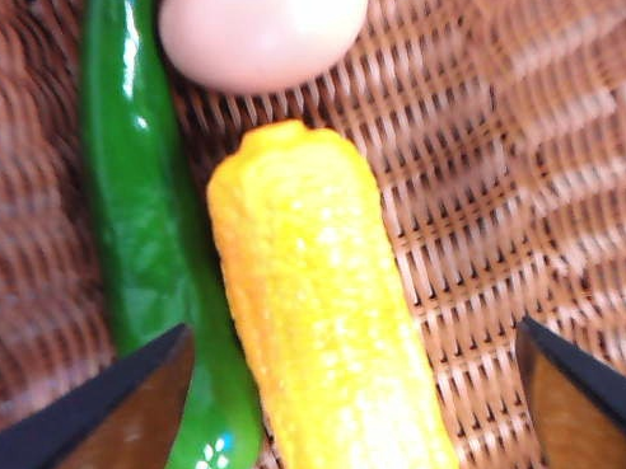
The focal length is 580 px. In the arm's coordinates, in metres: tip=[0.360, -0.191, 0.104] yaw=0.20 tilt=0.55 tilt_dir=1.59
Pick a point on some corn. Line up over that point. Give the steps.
Corn: pixel (322, 337)
Where the gripper would land: (352, 332)
Error right in the picture ~ -0.007 m
Error up in the picture ~ -0.002 m
Picture right, in the arm's axes = (cos(yaw), sin(yaw)) = (cos(0.20), sin(0.20)) = (0.980, 0.199)
Picture up, in the arm's axes = (-sin(yaw), cos(yaw)) = (-0.199, 0.980)
Move = error right * picture right + error up * picture up = -0.007 * (0.980, 0.199) + (-0.002) * (-0.199, 0.980) = (-0.006, -0.003) m
Target = tip + move = (0.360, -0.191) + (-0.006, -0.003) = (0.354, -0.194) m
Distance to move = sqrt((-0.006)**2 + (-0.003)**2) = 0.007 m
Already lined up (within 0.02 m)? 0.007 < 0.02, so yes
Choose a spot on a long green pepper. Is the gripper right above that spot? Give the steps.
Long green pepper: pixel (131, 184)
Where the gripper would land: (352, 332)
Error right in the picture ~ -0.058 m
Error up in the picture ~ 0.039 m
Picture right, in the arm's axes = (cos(yaw), sin(yaw)) = (cos(0.20), sin(0.20)) = (0.980, 0.199)
Picture up, in the arm's axes = (-sin(yaw), cos(yaw)) = (-0.199, 0.980)
Move = error right * picture right + error up * picture up = -0.058 * (0.980, 0.199) + 0.039 * (-0.199, 0.980) = (-0.065, 0.027) m
Target = tip + move = (0.360, -0.191) + (-0.065, 0.027) = (0.295, -0.164) m
Distance to move = sqrt((-0.065)**2 + 0.027**2) = 0.070 m
Lined up (within 0.02 m)? 0.070 >= 0.02, so no
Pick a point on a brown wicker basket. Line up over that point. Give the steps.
Brown wicker basket: pixel (551, 209)
Where the gripper would land: (352, 332)
Error right in the picture ~ 0.073 m
Error up in the picture ~ 0.038 m
Picture right, in the arm's axes = (cos(yaw), sin(yaw)) = (cos(0.20), sin(0.20)) = (0.980, 0.199)
Picture up, in the arm's axes = (-sin(yaw), cos(yaw)) = (-0.199, 0.980)
Move = error right * picture right + error up * picture up = 0.073 * (0.980, 0.199) + 0.038 * (-0.199, 0.980) = (0.064, 0.052) m
Target = tip + move = (0.360, -0.191) + (0.064, 0.052) = (0.424, -0.139) m
Distance to move = sqrt(0.064**2 + 0.052**2) = 0.082 m
Already lined up (within 0.02 m)? 0.082 >= 0.02, so no
